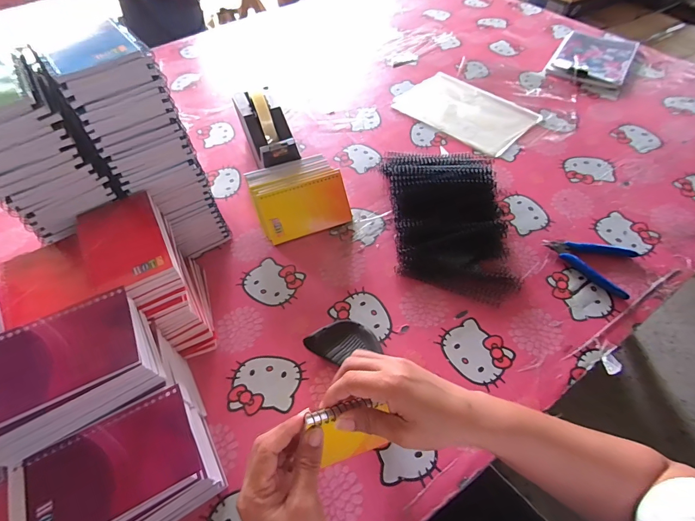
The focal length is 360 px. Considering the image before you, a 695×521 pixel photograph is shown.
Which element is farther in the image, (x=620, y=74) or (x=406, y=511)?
(x=620, y=74)

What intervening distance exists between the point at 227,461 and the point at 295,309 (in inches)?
7.67

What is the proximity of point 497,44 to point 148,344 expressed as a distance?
3.316ft

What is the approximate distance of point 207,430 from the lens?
0.41 meters

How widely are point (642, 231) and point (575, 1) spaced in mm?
1644

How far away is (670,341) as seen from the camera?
132.2 centimetres

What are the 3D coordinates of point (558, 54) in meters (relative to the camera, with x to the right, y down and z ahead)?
(0.499, -0.490, 0.847)

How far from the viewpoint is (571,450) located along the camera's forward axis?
0.30 metres

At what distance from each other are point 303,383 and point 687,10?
2329mm

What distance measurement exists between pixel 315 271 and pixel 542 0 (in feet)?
6.47

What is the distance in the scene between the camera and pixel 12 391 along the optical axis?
0.28 m

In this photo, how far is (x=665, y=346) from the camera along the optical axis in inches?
51.15

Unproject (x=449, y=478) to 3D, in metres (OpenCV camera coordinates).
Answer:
(0.108, 0.230, 0.377)

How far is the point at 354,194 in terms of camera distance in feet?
2.04

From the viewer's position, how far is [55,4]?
1416 millimetres

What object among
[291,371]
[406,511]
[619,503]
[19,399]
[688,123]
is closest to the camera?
[19,399]

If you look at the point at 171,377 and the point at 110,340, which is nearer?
the point at 110,340

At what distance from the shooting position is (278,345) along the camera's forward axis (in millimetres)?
468

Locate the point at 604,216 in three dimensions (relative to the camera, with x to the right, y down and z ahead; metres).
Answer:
(0.408, -0.069, 0.565)

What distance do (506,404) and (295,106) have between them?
0.69 meters

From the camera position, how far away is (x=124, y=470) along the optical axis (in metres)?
0.29

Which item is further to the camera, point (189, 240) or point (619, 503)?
point (189, 240)

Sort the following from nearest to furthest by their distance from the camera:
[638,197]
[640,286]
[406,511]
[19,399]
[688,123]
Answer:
1. [19,399]
2. [406,511]
3. [640,286]
4. [638,197]
5. [688,123]
